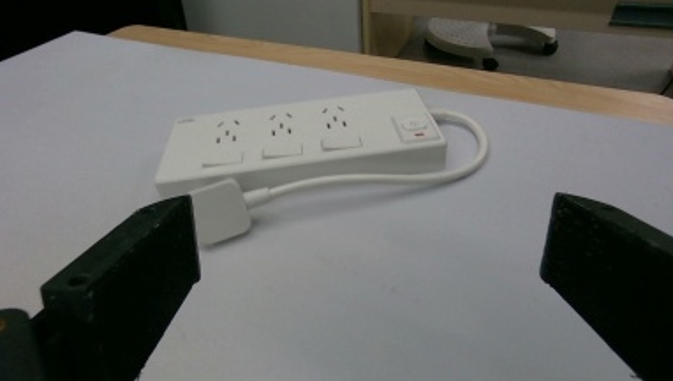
**Question:** Who is nearer to the camera, the power strip located at (305, 140) or point (62, 108)?
**Answer:** The power strip located at (305, 140)

**Question:** the depth at the plug located at (221, 210)?
**Answer:** ~9.6 inches

**Question:** Quick one: depth of point (228, 369)?
**Answer:** ~7.6 inches

**Question:** Find the distance between point (252, 29) and the camera.
**Answer:** ~65.7 inches

**Question:** Where along the depth axis is point (529, 113), counting from the camera?
**Answer:** ~13.4 inches

**Question:** How far do you reckon point (62, 108) is from the plug located at (221, 210)?
**Answer:** ~11.9 inches

**Question:** Need depth of point (39, 300) from the camera.
**Answer:** ~9.1 inches

